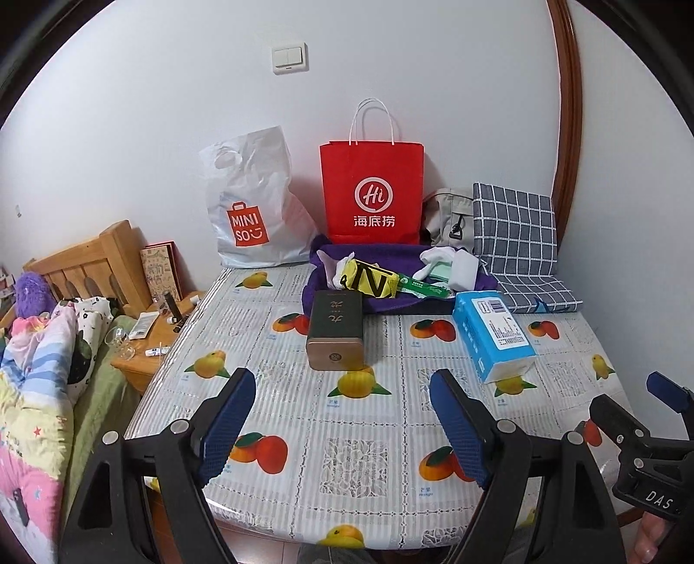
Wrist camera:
Question: The spot at pixel 211,260: more than 100 cm from the lens or not?
Answer: no

Question: Is the spot at pixel 487,159 or the spot at pixel 172,214 the nearer one?
Answer: the spot at pixel 487,159

Question: Which is at a greater distance from the camera, the spot at pixel 223,450 or the spot at pixel 347,194?
Answer: the spot at pixel 347,194

Question: Let me check the distance from the spot at pixel 512,149 to the spot at pixel 347,194. Use cm. Round it.
Answer: about 51 cm

Question: Is distance camera to the spot at pixel 512,149 smaller than 90 cm?
Answer: yes

Question: From this vantage point, how far off is the spot at pixel 294,458 in cm? Round it.
Answer: about 29 cm

